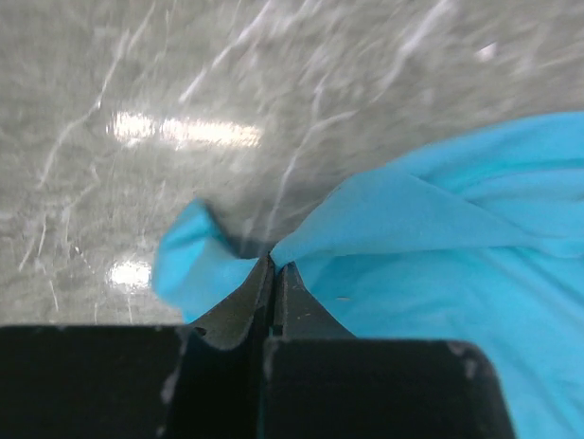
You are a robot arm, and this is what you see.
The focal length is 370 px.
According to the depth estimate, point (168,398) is 3.3cm from the camera.
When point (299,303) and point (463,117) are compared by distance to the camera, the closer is point (299,303).
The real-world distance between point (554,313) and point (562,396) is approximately 6.2cm.
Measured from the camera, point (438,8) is 23.0cm away.
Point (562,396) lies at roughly 25.5cm from the camera.
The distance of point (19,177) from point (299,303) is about 22.2cm.
